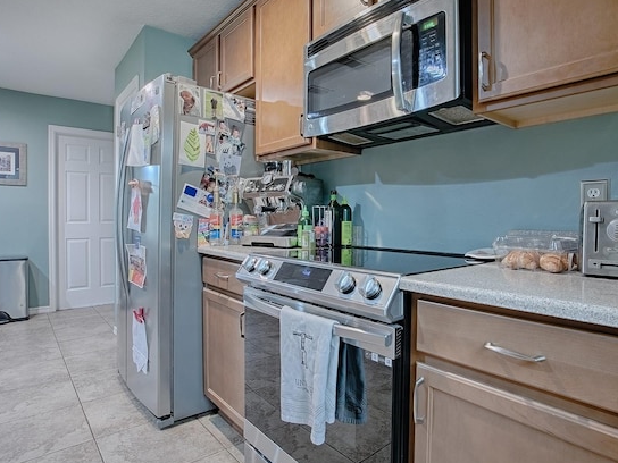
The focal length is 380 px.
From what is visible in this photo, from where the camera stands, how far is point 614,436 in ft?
2.20

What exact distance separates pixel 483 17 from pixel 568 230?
2.53 feet

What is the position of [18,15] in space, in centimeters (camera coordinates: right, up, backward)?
(-198, 148, -268)

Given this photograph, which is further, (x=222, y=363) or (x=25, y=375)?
(x=25, y=375)

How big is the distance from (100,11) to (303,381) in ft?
9.11

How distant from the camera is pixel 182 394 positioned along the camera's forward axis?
6.65ft

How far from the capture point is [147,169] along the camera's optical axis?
81.6 inches

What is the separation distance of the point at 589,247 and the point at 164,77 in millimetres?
1931

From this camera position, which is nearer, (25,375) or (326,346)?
(326,346)

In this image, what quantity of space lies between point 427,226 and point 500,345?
97 centimetres

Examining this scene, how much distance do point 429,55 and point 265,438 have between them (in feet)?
5.04

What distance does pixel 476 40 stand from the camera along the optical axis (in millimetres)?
1176

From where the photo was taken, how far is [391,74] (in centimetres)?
137

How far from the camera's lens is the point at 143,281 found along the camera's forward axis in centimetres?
211

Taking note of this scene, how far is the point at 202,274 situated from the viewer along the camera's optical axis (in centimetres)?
207

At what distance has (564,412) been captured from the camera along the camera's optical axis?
2.41 feet

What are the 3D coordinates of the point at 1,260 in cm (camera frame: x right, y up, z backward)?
(-314, -29, -408)

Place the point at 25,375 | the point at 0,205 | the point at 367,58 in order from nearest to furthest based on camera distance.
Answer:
the point at 367,58 → the point at 25,375 → the point at 0,205

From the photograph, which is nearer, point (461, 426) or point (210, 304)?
point (461, 426)

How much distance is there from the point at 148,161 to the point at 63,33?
1.75 meters

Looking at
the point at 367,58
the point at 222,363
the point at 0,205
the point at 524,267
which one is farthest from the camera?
the point at 0,205

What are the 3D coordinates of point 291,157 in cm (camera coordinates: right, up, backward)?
(-10, 43, -221)

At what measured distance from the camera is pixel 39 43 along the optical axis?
10.3ft
